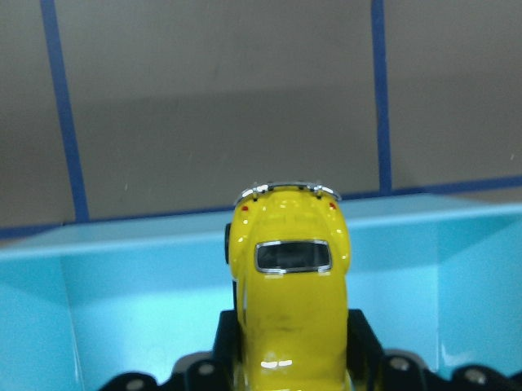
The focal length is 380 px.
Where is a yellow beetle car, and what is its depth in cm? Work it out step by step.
Pixel: (287, 244)
Edge pixels: (234, 286), (345, 286)
Apparent span = 345 - 234 = 111 px
Actual span ≈ 4.1 cm
Distance from the camera = focal length * actual span / apparent span = 380 * 4.1 / 111 = 14.0 cm
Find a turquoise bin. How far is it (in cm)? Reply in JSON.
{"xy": [106, 299], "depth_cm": 30.3}
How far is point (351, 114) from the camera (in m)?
0.293
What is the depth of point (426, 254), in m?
0.309
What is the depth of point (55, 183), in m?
0.290
